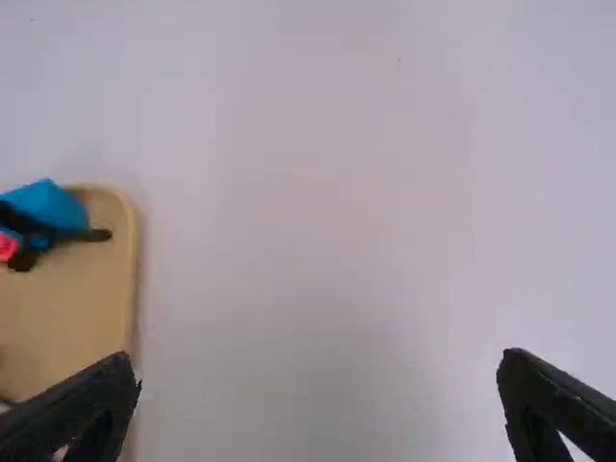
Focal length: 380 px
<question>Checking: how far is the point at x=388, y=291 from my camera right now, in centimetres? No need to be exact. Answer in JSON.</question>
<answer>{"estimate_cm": 19}</answer>
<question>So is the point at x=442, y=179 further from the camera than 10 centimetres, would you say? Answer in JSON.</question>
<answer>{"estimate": true}</answer>
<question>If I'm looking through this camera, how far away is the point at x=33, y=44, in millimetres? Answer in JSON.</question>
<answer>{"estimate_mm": 282}</answer>
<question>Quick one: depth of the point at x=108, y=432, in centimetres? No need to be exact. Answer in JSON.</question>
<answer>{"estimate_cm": 8}</answer>
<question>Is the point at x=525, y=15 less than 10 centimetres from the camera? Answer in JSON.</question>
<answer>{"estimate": false}</answer>
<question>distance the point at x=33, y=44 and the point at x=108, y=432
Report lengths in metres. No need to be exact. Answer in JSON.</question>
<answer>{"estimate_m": 0.32}</answer>
